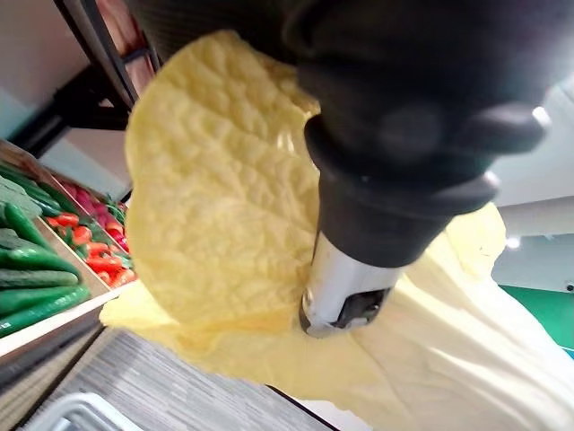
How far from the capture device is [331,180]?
7.7cm

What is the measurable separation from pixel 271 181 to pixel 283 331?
75mm

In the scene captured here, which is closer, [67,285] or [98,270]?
[67,285]

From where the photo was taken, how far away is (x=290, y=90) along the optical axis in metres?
0.096

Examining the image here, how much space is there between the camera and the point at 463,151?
61 mm

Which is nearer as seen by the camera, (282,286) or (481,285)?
(282,286)

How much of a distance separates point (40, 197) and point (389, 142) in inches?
28.61

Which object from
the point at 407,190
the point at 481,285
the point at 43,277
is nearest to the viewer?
the point at 407,190

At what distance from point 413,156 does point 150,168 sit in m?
0.089

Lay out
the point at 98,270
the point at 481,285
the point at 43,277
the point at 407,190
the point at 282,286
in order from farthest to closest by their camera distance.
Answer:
1. the point at 98,270
2. the point at 43,277
3. the point at 481,285
4. the point at 282,286
5. the point at 407,190

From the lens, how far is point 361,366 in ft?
0.453

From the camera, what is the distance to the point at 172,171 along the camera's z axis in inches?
3.99

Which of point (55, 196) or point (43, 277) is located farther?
point (55, 196)

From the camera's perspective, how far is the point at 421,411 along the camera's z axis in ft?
0.440

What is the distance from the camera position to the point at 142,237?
0.356 ft

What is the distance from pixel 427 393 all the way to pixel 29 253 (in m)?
0.512

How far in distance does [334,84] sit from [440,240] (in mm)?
116

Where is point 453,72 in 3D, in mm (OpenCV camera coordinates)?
(30, -29, 52)

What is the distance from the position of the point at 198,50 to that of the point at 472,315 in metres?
0.164

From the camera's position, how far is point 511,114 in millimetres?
56

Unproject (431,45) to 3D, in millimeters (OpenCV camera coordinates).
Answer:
(25, -33, 50)

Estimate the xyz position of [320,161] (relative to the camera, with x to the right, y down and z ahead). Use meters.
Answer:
(0.007, -0.017, 0.075)

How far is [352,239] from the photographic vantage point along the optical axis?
0.284 feet
